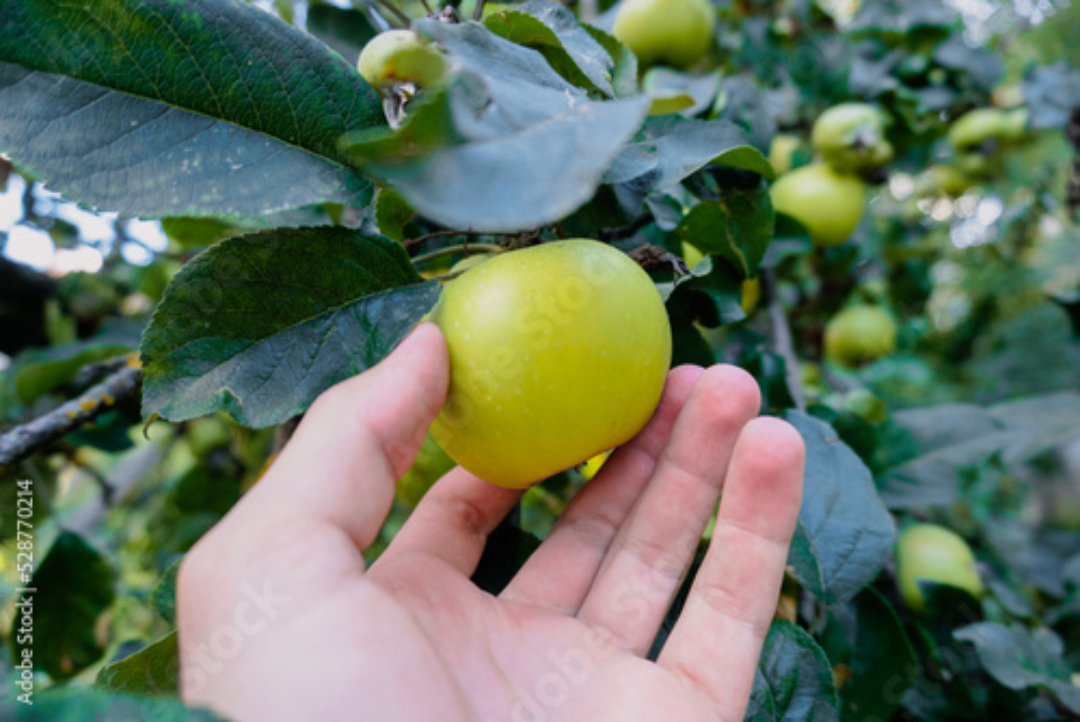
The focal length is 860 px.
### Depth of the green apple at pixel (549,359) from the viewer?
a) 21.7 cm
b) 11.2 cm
a)

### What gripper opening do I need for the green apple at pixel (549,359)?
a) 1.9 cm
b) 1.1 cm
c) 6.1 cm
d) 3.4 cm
c)

